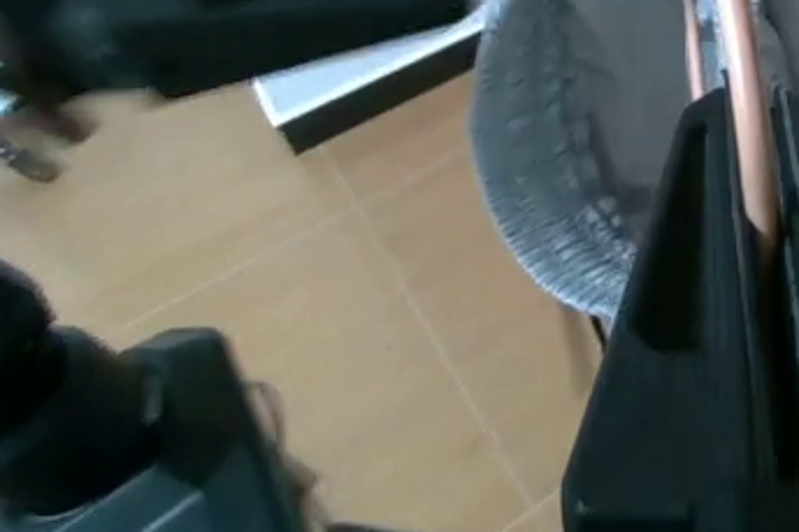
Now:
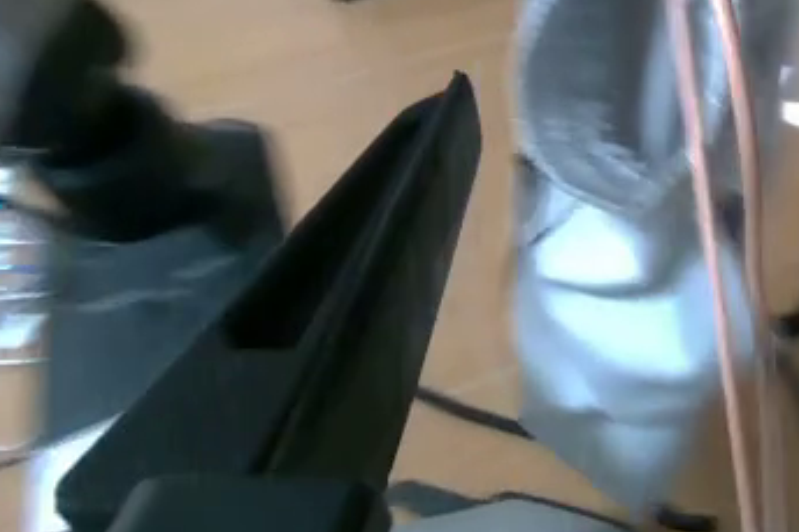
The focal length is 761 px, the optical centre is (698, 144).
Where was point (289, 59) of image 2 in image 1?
[257, 223]
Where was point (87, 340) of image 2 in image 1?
out of view
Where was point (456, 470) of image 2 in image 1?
out of view
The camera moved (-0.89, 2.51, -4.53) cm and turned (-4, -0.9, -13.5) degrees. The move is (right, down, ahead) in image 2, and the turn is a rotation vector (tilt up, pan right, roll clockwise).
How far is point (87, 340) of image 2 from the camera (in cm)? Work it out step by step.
Same point in image 1: out of view, so can't triangulate
Depth ≈ 44.2 cm
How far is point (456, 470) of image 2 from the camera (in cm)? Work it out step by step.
Same point in image 1: out of view, so can't triangulate
Depth ≈ 109.1 cm
